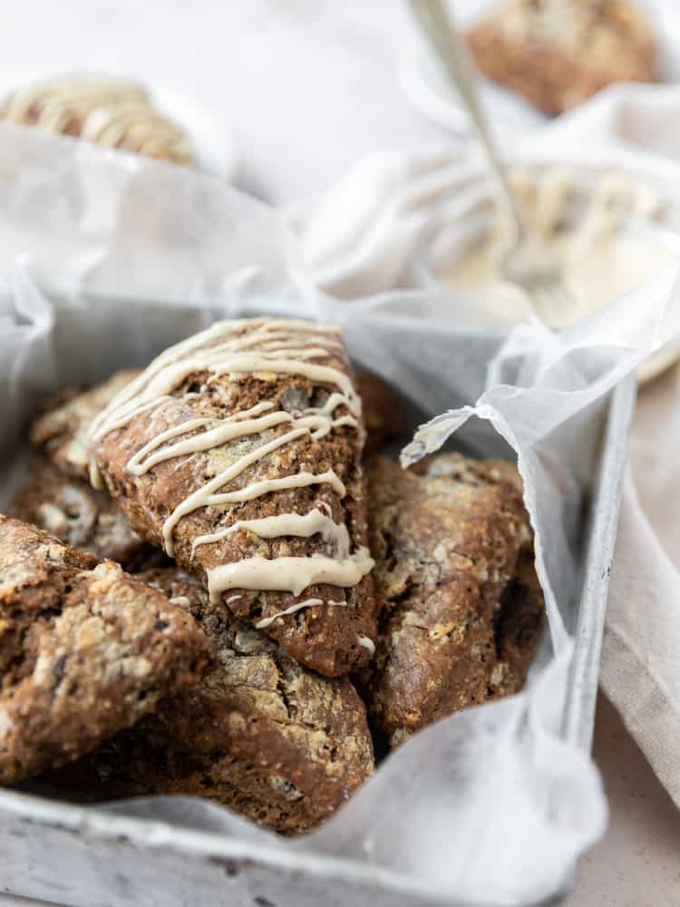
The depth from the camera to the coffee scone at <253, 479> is 15.5 inches.
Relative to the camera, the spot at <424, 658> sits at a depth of 15.6 inches.
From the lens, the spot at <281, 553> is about 15.2 inches away.
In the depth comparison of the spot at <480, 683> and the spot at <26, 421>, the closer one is the spot at <480, 683>.
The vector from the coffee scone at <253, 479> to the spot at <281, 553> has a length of 0.8 inches.
